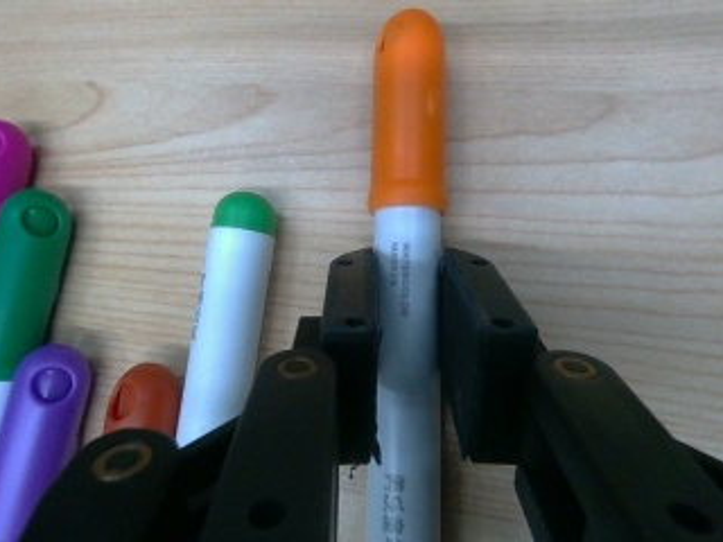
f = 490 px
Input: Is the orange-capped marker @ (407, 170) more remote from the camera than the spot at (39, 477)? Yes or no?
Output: no
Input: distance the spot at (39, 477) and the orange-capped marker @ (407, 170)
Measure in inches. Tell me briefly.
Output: Around 4.3 in, point to point.
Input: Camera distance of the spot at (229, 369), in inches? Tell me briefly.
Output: Somewhere near 4.2 in.
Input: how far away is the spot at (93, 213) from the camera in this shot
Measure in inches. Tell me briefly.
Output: Its depth is about 5.2 in.
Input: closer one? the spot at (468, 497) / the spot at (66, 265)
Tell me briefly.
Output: That would be the spot at (468, 497).
